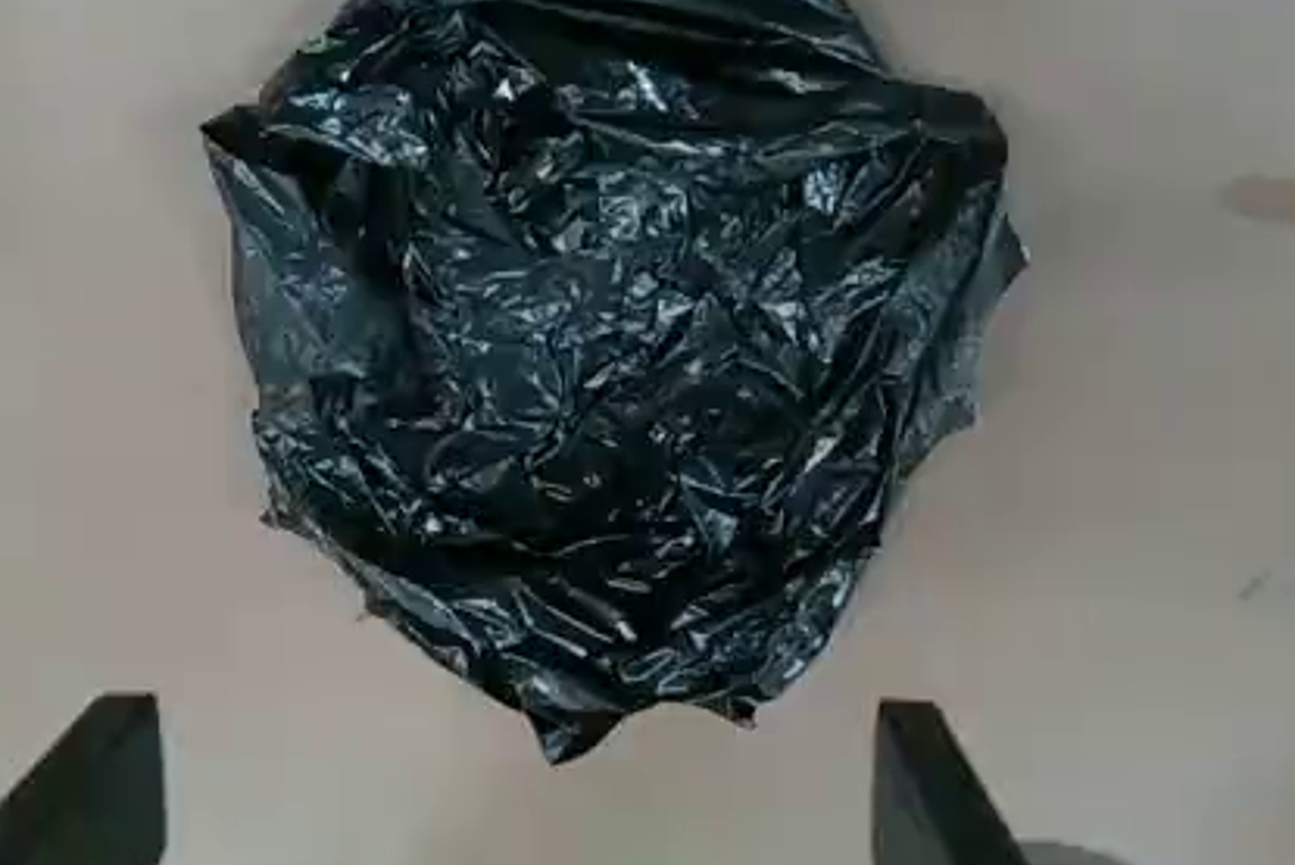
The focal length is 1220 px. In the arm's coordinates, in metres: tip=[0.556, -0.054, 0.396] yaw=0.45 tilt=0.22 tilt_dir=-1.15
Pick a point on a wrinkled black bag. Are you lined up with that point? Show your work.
Wrinkled black bag: at (622, 276)
Where the gripper would land: (588, 139)
Gap right in the picture ≈ 0.014 m
Gap up in the picture ≈ -0.065 m
Picture right, in the arm's axes = (cos(yaw), sin(yaw)) = (cos(0.45), sin(0.45)) = (0.900, 0.435)
Picture up, in the arm's axes = (-sin(yaw), cos(yaw)) = (-0.435, 0.900)
Move = gap right × picture right + gap up × picture up = 0.014 × (0.900, 0.435) + (-0.065) × (-0.435, 0.900) = (0.041, -0.052) m
New position = tip + move = (0.556, -0.054) + (0.041, -0.052) = (0.597, -0.106) m
Distance to move = √(0.041² + (-0.052)²) = 0.066 m
Lined up (within 0.02 m)? 0.066 ≥ 0.02, so no
